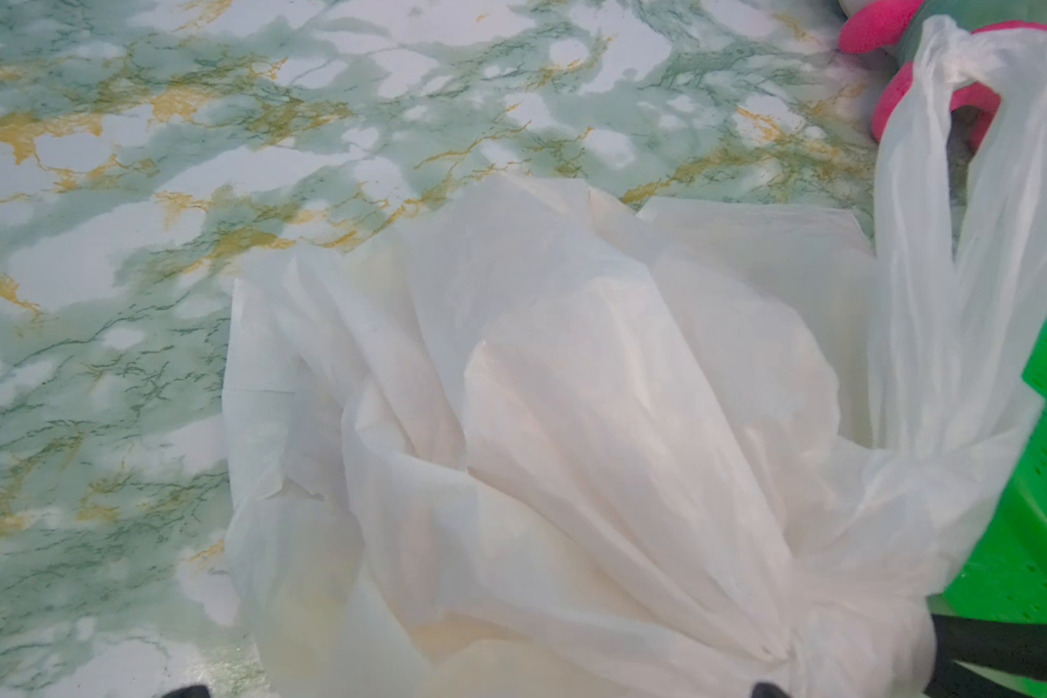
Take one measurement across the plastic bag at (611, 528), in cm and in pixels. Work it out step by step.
Physical size ≈ 24.9 cm
Opposite edges: (261, 653), (1022, 382)
Size in the image = √((1022 − 261)² + (653 − 382)²) = 808 px
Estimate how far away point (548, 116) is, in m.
0.33
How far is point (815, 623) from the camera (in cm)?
11.7
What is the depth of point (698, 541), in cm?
10.8
